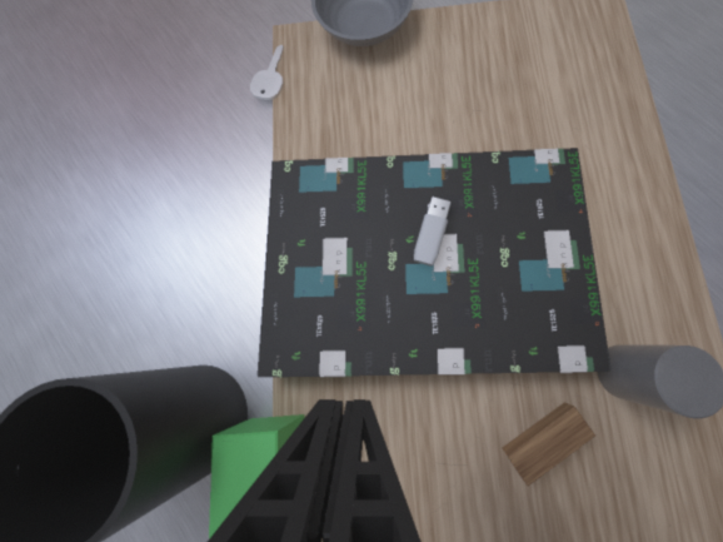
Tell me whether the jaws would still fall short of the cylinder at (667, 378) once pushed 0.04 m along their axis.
yes
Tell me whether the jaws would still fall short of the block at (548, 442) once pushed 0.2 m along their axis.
no
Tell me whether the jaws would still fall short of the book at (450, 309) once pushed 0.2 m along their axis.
no
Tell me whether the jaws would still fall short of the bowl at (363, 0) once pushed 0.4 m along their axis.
no
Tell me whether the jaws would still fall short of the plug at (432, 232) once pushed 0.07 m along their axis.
yes
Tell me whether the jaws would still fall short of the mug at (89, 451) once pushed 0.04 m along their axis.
yes
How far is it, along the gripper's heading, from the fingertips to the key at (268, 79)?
0.252 m
